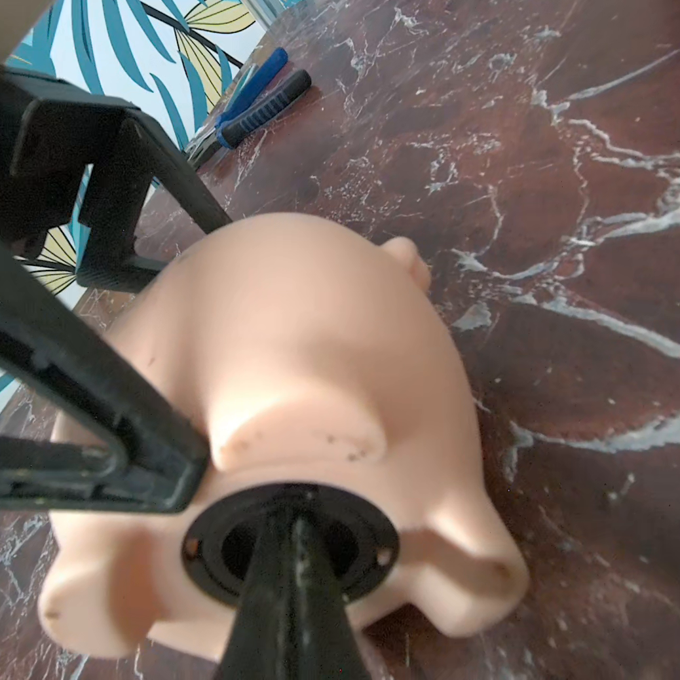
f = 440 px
Reaching the pale pink piggy bank means the fingers travel 0.1 cm left, 4.3 cm up and 0.8 cm forward.
